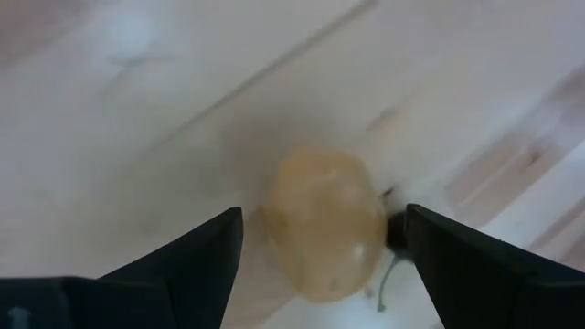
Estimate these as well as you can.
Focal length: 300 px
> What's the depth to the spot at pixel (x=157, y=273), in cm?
6.0 centimetres.
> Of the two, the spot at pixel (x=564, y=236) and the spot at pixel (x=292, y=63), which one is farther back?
The spot at pixel (x=564, y=236).
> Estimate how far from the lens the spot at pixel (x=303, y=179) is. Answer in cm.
10.6 centimetres.
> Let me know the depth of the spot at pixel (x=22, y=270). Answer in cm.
10.5 centimetres.
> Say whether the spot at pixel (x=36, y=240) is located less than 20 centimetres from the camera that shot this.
Yes.
